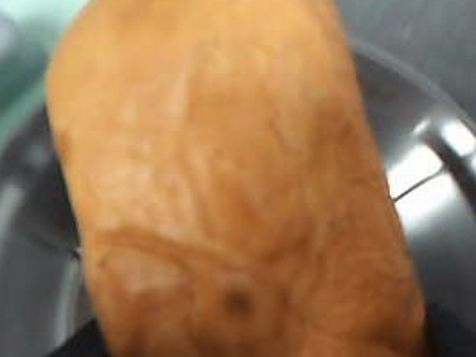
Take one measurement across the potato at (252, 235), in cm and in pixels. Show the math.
True span ≈ 4.5 cm
Edge pixels: (87, 284), (388, 196)
Span in the image = √((388 - 87)² + (284 - 196)²) = 314 px
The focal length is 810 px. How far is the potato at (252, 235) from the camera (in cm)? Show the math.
Depth = focal length · true span / span in the image = 810 · 4.5 / 314 = 11.6 cm
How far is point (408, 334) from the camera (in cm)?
11.4
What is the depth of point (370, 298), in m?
0.11
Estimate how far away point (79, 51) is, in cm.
11.9
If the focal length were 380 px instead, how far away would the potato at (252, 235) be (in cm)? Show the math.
Depth = focal length · true span / span in the image = 380 · 4.5 / 314 = 5.4 cm
